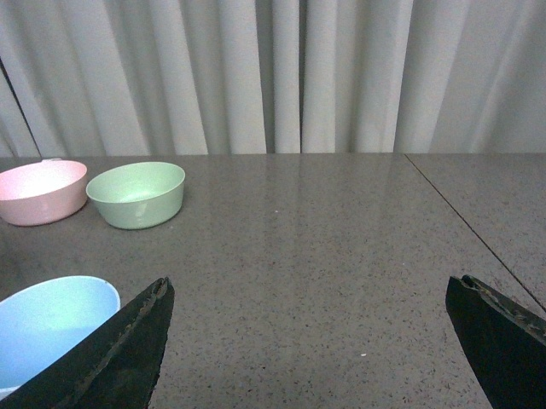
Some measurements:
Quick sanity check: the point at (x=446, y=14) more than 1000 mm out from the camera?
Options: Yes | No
No
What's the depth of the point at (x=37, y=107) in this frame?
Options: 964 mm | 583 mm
583 mm
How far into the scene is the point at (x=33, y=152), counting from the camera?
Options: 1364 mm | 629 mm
629 mm
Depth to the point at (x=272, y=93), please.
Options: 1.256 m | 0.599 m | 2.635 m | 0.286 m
0.599 m
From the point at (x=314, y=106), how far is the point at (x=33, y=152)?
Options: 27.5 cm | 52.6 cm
52.6 cm
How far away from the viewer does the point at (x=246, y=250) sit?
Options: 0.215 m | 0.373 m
0.373 m
